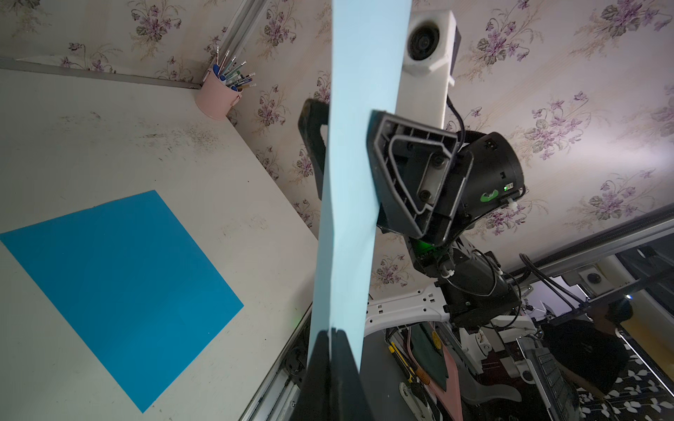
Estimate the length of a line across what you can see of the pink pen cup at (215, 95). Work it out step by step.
Physical size ≈ 11.2 cm
Edge pixels: (203, 113), (224, 84)
Size in pixels = √((224 − 203)² + (113 − 84)²) = 36 px
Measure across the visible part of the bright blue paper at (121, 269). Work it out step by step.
Physical size ≈ 29.9 cm
Edge pixels: (75, 213), (195, 358)
Size in pixels = √((195 − 75)² + (358 − 213)²) = 188 px
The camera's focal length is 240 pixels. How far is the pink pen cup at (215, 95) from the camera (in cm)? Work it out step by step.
Distance from the camera = focal length × physical size ÷ size in pixels = 240 × 11.2 ÷ 36 = 74.7 cm
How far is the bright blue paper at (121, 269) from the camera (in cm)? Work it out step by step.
Distance from the camera = focal length × physical size ÷ size in pixels = 240 × 29.9 ÷ 188 = 38.2 cm
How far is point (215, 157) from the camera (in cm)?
67.0
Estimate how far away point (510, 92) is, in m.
0.567
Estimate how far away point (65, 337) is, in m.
0.314
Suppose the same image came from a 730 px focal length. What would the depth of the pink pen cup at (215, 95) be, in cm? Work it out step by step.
Distance from the camera = focal length × physical size ÷ size in pixels = 730 × 11.2 ÷ 36 = 227.1 cm
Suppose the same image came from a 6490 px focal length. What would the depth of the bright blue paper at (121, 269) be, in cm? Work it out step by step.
Distance from the camera = focal length × physical size ÷ size in pixels = 6490 × 29.9 ÷ 188 = 1032.2 cm
